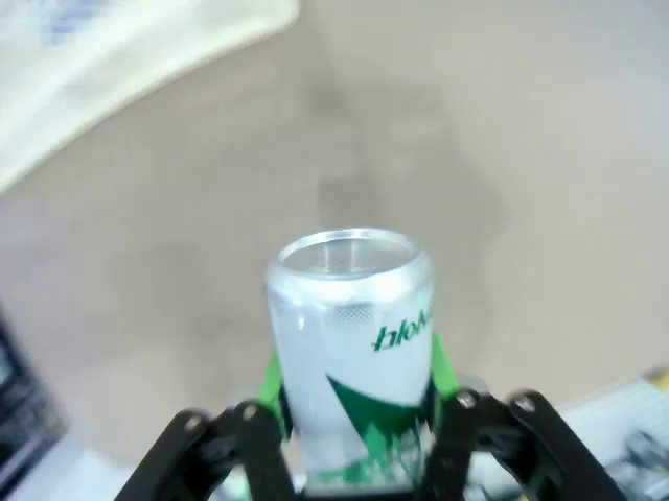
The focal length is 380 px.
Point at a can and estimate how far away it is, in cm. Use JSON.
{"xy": [349, 291], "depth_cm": 9.5}
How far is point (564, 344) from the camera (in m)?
0.266
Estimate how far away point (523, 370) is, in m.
0.276
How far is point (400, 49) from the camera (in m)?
0.209
